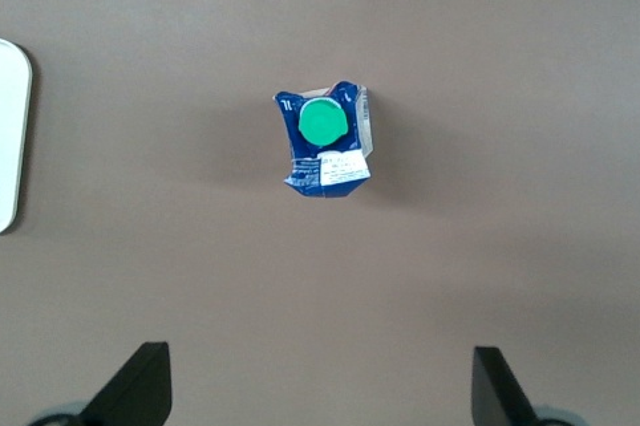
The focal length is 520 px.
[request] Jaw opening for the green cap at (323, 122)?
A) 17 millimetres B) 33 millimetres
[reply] B
